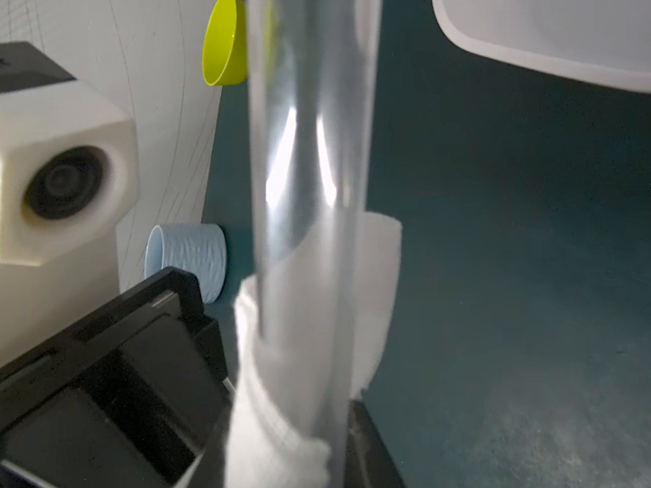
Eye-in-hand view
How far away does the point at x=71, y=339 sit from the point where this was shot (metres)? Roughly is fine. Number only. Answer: 0.13
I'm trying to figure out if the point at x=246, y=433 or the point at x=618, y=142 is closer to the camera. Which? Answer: point at x=246, y=433
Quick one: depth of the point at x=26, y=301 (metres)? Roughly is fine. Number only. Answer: 0.11
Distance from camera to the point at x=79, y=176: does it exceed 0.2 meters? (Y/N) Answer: N
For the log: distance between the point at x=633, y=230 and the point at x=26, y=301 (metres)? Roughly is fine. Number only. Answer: 0.24
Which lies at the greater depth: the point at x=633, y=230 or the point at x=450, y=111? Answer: point at x=450, y=111
